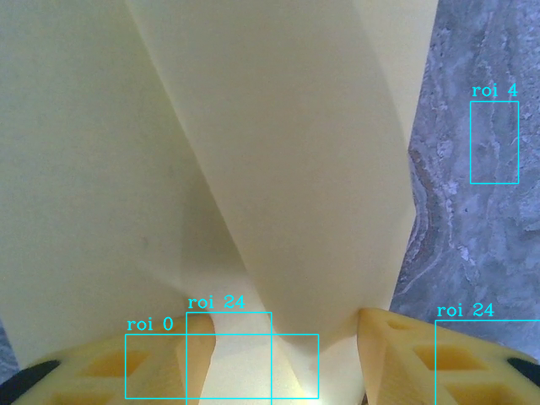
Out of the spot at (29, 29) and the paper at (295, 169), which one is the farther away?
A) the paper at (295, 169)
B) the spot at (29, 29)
A)
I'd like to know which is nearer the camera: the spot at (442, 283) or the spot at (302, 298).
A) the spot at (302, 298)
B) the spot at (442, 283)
A)
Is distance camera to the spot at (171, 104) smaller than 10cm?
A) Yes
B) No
A)
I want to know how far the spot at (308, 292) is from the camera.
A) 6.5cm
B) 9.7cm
B)
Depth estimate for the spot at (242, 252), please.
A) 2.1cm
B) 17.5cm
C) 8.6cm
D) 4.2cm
C)
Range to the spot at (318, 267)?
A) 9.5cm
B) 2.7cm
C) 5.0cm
A)
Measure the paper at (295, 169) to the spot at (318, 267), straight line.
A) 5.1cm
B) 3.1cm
B)
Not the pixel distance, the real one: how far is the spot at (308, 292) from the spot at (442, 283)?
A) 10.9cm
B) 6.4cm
B)
